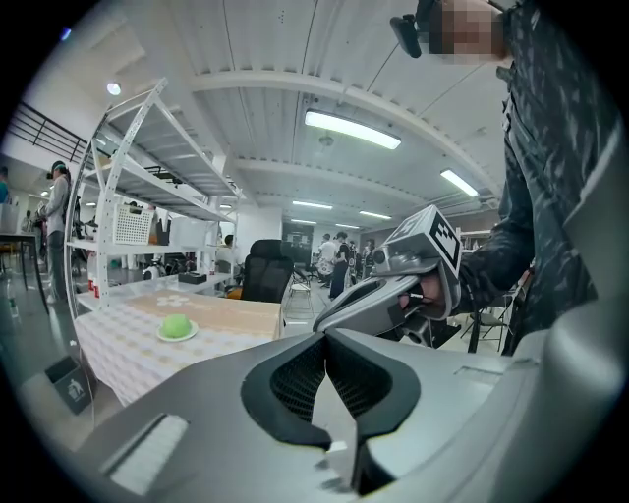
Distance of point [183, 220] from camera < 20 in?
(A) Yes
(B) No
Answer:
(B) No
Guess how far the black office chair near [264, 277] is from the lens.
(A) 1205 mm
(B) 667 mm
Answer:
(A) 1205 mm
